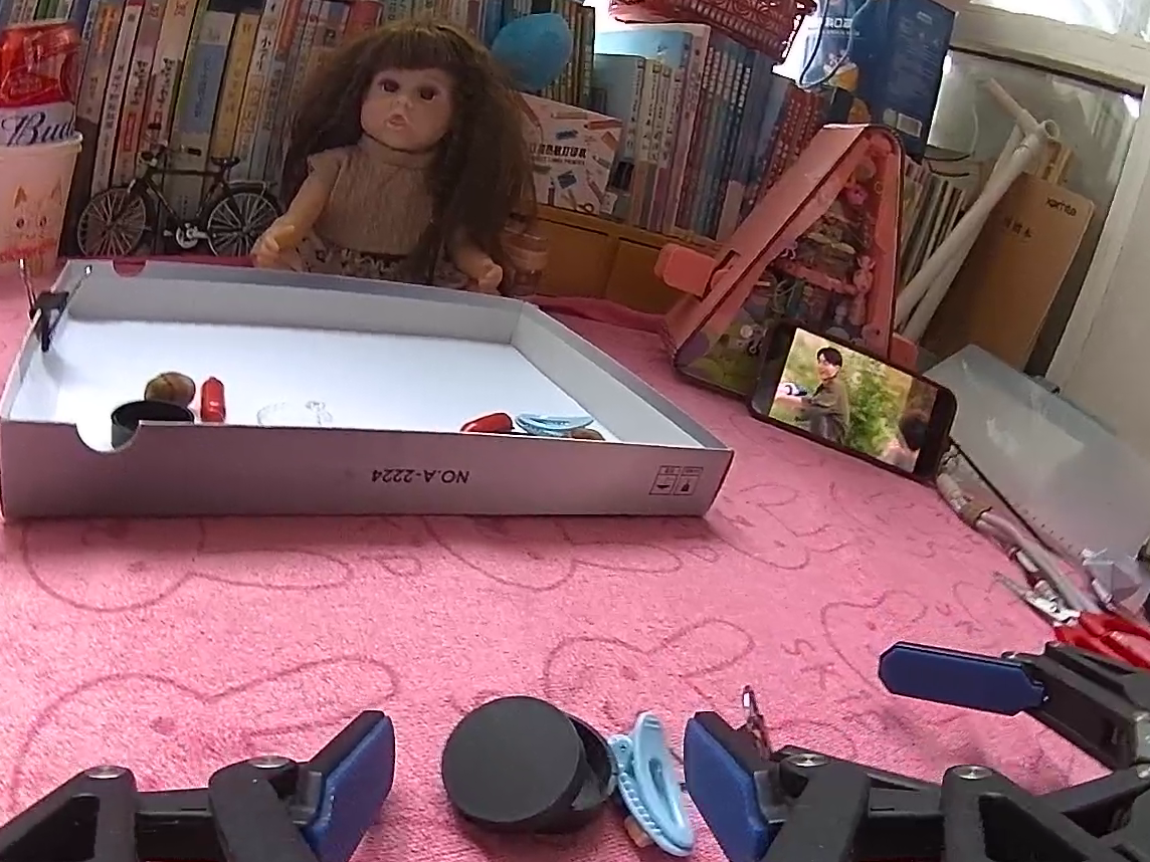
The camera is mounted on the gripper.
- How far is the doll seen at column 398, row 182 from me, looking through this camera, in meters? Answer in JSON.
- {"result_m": 0.490}
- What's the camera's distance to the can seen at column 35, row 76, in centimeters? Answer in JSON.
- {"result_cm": 32.6}
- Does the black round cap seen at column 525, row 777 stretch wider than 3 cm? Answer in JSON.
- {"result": true}
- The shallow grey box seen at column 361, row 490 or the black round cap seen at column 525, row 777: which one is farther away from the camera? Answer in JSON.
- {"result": "shallow grey box"}
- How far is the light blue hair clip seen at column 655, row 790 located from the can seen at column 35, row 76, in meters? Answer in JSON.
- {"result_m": 0.528}
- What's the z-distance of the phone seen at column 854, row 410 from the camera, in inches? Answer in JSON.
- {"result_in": 21.0}
